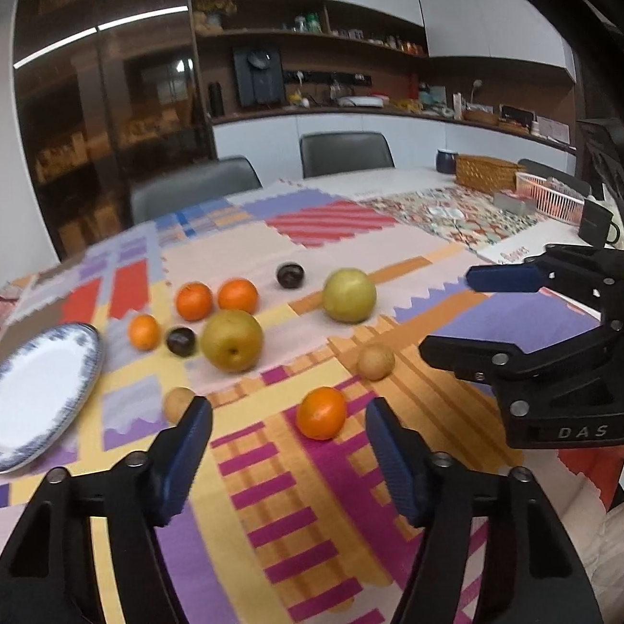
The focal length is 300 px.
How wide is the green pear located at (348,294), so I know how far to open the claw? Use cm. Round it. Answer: Looks like 5 centimetres.
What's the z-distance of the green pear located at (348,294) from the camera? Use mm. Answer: It's roughly 242 millimetres from the lens.
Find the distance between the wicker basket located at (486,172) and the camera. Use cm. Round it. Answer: I'd say 59 centimetres.
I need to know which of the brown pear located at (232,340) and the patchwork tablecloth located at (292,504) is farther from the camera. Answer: The farther one is the brown pear.
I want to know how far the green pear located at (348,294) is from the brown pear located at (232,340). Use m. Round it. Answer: Around 0.10 metres, point to point.
